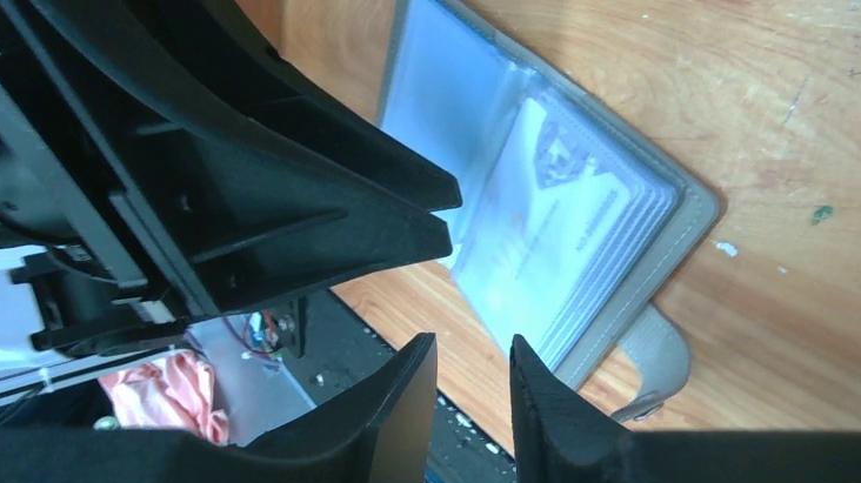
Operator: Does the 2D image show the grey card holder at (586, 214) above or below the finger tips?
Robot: above
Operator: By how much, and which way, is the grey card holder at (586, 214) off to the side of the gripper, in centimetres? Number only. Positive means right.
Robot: +3.7
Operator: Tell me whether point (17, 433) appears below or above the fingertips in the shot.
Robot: below
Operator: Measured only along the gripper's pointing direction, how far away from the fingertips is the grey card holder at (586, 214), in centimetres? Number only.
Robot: 3.9
